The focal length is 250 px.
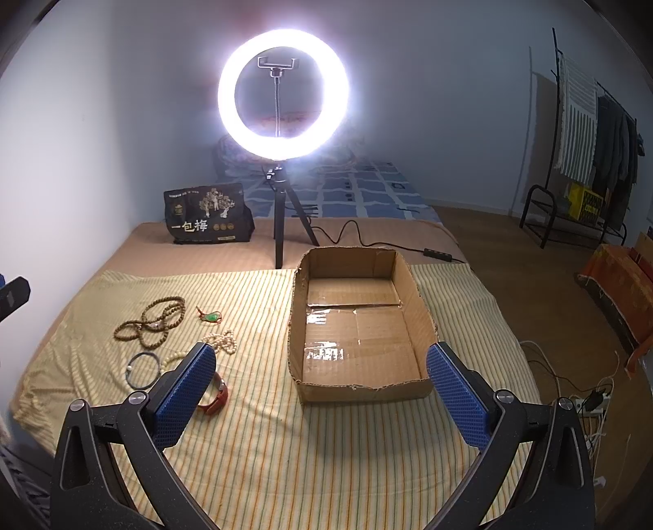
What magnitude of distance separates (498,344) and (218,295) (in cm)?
49.1

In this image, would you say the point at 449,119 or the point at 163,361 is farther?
the point at 449,119

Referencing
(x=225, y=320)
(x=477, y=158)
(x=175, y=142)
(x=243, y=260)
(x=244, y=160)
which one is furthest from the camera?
(x=477, y=158)

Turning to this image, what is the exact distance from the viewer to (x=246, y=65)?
0.332 m

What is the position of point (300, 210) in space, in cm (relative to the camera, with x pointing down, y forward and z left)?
(-13.0, 52.6, 4.5)

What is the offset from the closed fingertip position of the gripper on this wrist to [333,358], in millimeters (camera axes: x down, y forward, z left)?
(78, 188, -15)

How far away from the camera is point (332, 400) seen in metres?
0.248

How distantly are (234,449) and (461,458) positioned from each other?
0.255m

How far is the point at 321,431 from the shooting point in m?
0.238

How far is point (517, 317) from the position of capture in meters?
0.760

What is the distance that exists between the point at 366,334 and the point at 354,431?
0.482 ft

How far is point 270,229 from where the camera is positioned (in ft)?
2.151

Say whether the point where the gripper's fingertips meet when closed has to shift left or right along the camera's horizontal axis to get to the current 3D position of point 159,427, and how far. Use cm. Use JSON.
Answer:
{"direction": "left", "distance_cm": 5.2}

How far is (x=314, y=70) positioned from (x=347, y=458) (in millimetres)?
540

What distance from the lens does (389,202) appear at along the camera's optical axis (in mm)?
860

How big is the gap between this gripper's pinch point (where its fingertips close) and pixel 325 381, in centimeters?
18.7

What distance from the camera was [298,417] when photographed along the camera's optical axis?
0.832 ft

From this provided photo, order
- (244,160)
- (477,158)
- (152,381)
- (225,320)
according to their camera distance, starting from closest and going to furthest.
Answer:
(152,381) → (225,320) → (244,160) → (477,158)

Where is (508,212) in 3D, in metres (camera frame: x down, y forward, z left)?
(-0.489, 1.629, -1.564)

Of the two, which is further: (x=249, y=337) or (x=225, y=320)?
(x=225, y=320)

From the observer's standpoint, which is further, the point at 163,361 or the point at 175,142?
the point at 175,142

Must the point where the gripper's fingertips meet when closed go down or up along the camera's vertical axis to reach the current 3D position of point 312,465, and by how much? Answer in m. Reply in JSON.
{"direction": "down", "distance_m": 0.167}

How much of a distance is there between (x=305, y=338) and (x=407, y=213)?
0.587 metres

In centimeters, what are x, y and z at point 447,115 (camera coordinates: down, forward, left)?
(-106.7, 131.9, -86.3)

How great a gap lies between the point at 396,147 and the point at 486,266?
992 mm

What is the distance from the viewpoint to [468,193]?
162.3cm

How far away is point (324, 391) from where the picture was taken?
232 millimetres
